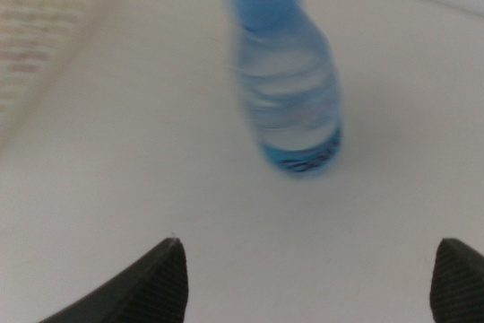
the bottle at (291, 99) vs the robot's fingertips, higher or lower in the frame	higher
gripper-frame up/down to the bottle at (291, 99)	1.1 inches up
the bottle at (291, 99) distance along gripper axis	4.8 inches
